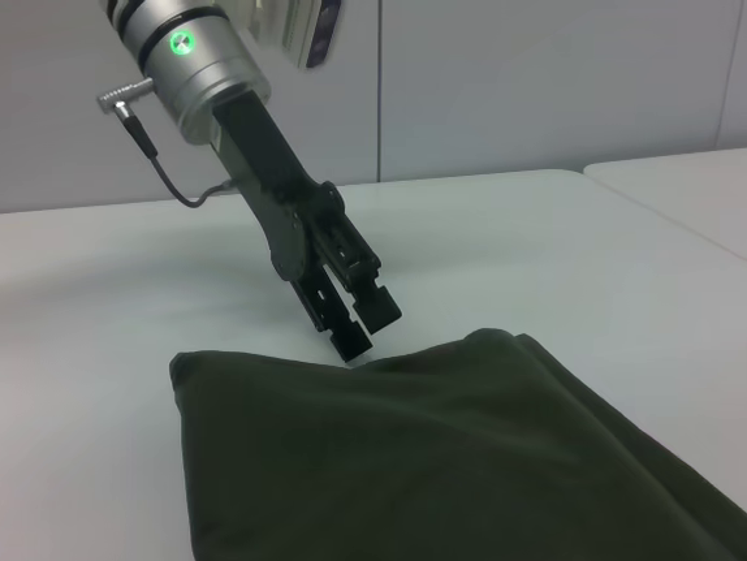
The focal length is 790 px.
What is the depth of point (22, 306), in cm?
54.0
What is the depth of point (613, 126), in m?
0.837
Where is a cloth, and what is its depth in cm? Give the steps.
Location: (453, 482)
Edges: (185, 477), (700, 477)
Size in the image = 700 - 185 = 515 px
Physical size: about 22.9 cm
Distance from the camera = focal length * physical size / size in the image = 790 * 22.9 / 515 = 35.1 cm
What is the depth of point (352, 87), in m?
0.751
